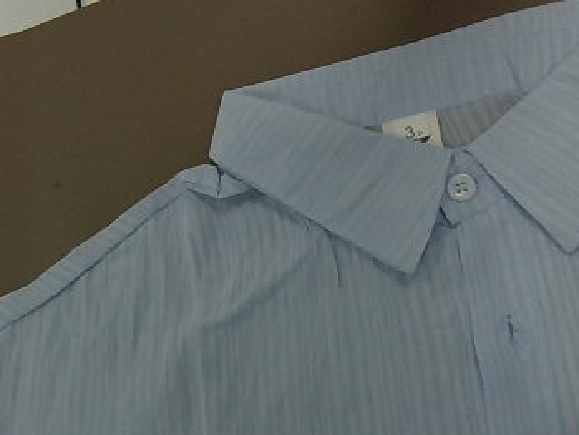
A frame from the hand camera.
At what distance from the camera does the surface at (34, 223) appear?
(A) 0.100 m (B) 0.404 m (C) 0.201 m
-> B
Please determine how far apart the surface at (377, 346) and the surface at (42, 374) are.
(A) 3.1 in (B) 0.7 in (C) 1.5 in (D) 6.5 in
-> D
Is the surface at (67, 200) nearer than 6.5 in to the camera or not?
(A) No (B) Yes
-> A
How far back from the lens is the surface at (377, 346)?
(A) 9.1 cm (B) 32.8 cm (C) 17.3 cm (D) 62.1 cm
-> B
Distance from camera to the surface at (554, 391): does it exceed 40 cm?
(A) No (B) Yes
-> A
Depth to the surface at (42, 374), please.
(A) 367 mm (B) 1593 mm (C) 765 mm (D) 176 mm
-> A
